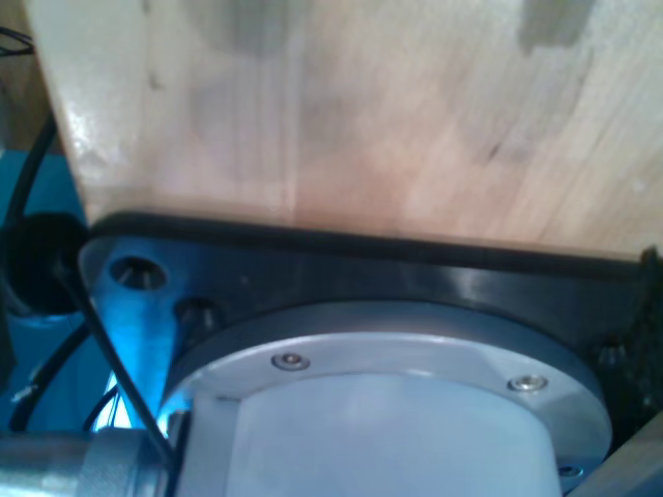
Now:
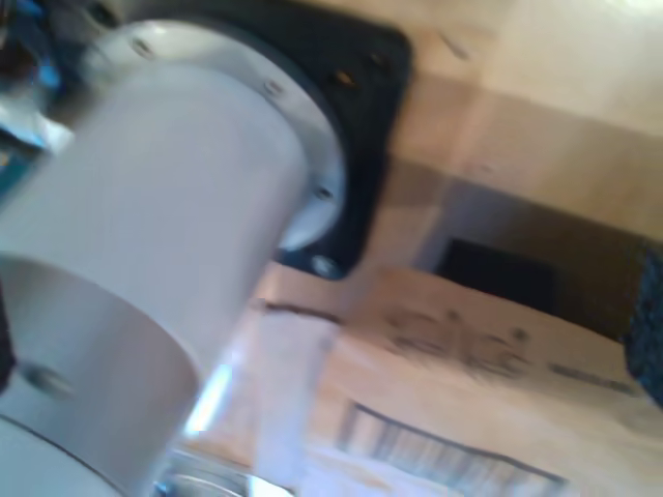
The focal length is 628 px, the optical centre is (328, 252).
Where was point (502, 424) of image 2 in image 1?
out of view
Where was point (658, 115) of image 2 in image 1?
out of view
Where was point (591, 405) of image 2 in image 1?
out of view
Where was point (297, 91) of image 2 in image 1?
[572, 385]
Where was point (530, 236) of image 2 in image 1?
out of view
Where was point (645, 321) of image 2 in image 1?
on the gripper
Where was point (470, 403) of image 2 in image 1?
out of view
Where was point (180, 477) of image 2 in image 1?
out of view
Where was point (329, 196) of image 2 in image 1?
[569, 472]
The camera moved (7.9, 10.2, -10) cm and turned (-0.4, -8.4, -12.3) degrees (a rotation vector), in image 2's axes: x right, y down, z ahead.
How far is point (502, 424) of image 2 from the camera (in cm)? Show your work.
Match in image 1: out of view, so can't triangulate
Estimated depth: about 21.5 cm
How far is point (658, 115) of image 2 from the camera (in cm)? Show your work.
Match in image 1: out of view, so can't triangulate
Estimated depth: about 21.3 cm
